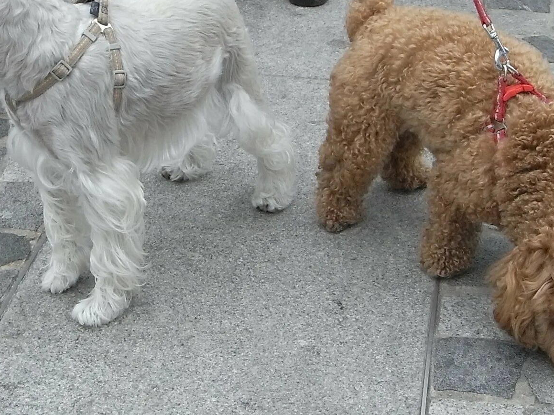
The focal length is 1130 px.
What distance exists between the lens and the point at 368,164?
3.43 m

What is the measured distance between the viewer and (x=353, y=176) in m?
3.47

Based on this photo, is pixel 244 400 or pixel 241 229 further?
pixel 241 229

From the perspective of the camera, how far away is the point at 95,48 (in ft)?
9.92

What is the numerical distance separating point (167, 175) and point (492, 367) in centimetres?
139

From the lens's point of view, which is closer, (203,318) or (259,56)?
(203,318)

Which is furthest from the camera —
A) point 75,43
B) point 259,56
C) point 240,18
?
point 259,56

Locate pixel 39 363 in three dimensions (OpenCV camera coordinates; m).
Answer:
(-0.65, 0.42, 3.12)

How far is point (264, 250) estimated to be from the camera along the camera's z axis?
3.57m

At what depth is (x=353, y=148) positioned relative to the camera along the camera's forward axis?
3.41 meters

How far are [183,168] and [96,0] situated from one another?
2.80 feet

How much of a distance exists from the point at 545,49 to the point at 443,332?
1.84 metres

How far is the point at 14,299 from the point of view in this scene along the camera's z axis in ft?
11.0

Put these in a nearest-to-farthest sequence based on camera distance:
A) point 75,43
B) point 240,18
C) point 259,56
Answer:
point 75,43
point 240,18
point 259,56

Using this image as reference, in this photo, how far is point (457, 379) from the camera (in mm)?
3051

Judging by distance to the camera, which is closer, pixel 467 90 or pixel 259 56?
pixel 467 90

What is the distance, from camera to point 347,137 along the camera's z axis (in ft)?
11.3

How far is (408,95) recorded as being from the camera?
3.25 metres

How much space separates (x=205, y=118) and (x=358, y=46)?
0.53 m

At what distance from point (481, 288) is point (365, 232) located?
1.45 feet

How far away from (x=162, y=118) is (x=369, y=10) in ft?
2.47

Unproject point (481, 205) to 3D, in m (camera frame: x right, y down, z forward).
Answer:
(0.56, -0.01, 3.07)

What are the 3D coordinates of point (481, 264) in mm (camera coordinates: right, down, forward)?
(626, 174, 3488)
